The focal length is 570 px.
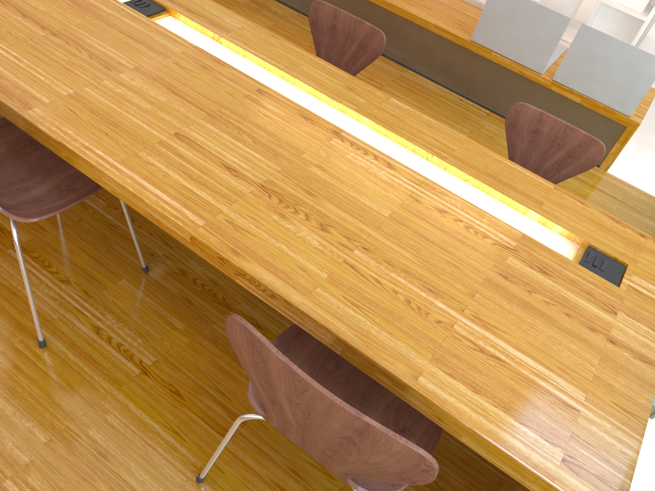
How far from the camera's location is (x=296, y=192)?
1.22 meters

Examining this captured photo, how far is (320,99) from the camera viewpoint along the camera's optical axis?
4.99 feet

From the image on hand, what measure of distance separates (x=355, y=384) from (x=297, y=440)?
8.5 inches

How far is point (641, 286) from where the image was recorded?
1.23m

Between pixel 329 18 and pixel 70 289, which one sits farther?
pixel 329 18

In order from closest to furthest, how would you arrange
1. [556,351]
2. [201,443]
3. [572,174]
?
[556,351] < [201,443] < [572,174]

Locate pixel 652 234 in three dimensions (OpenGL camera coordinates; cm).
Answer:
(168, 5, -294)

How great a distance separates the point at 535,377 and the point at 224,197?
2.25 feet

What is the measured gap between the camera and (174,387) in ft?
4.94

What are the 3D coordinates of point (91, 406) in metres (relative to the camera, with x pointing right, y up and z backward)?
(-0.59, -0.41, -1.43)

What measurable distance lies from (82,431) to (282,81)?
1031 mm

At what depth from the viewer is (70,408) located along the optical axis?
55.6 inches

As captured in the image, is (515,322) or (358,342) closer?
(358,342)

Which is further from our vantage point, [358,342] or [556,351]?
[556,351]

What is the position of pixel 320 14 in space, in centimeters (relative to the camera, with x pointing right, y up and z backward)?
(-3, 101, -247)

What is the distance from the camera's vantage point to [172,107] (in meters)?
1.33

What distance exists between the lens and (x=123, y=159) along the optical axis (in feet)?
3.87

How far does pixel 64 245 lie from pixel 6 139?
0.39 m

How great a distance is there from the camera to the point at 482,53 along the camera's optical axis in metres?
3.32

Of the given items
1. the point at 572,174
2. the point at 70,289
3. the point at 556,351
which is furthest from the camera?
the point at 572,174

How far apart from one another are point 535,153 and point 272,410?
1.67m

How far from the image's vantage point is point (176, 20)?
65.6 inches

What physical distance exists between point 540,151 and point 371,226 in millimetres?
1315
